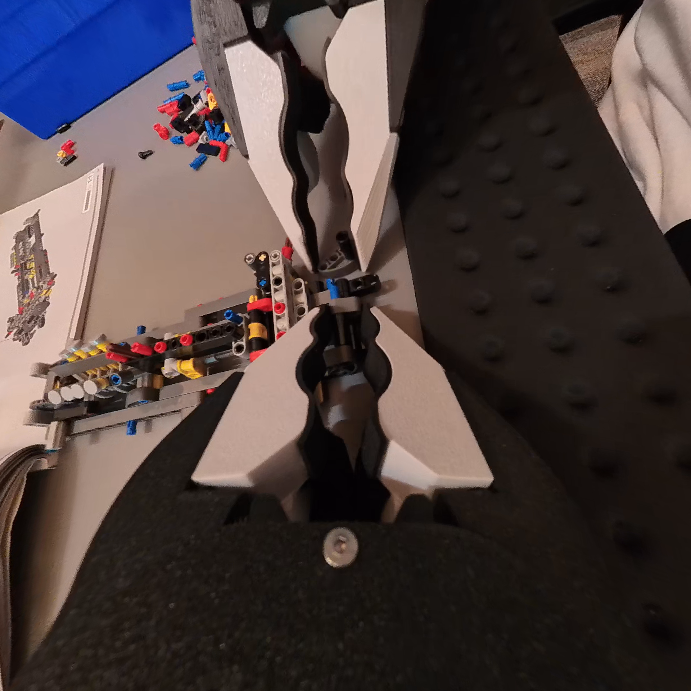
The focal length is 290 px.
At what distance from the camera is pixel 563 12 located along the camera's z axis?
0.695ft

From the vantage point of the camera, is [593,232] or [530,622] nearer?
[530,622]

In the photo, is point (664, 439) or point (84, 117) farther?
point (84, 117)

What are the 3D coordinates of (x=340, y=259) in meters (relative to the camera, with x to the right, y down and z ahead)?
(-0.003, -0.049, 0.167)

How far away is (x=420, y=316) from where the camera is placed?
142mm

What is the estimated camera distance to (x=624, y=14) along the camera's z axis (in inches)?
8.66

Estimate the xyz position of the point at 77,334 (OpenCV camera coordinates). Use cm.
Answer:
(-20.6, -0.8, 22.2)

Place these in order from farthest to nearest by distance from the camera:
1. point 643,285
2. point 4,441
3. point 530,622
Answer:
1. point 4,441
2. point 643,285
3. point 530,622

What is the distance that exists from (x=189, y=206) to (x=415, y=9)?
0.200 meters

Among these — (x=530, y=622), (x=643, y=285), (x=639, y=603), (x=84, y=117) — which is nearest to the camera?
(x=530, y=622)

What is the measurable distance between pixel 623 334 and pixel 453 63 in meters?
0.178

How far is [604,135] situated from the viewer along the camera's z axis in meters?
0.133

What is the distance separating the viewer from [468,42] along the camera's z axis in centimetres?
17.2

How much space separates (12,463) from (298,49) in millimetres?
275

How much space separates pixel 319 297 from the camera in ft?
0.531

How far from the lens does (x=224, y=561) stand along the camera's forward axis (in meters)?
0.048

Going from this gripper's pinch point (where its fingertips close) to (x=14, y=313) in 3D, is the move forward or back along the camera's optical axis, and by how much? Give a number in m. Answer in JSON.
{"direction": "forward", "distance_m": 0.100}

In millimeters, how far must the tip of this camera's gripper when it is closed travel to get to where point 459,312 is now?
56

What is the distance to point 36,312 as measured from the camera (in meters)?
0.244

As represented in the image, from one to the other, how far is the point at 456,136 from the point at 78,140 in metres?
0.407

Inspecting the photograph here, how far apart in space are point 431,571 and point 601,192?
0.162m

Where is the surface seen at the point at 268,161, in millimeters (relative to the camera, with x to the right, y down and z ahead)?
(-37, -90, 141)

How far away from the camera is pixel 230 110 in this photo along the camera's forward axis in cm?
13.5

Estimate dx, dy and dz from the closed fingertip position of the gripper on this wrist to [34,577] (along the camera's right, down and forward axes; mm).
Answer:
(-185, 152, 19)

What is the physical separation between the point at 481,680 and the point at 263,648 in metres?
0.029

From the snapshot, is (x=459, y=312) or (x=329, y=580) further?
(x=459, y=312)

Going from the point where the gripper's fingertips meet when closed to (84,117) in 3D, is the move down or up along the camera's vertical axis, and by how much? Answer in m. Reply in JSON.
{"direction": "up", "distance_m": 0.246}
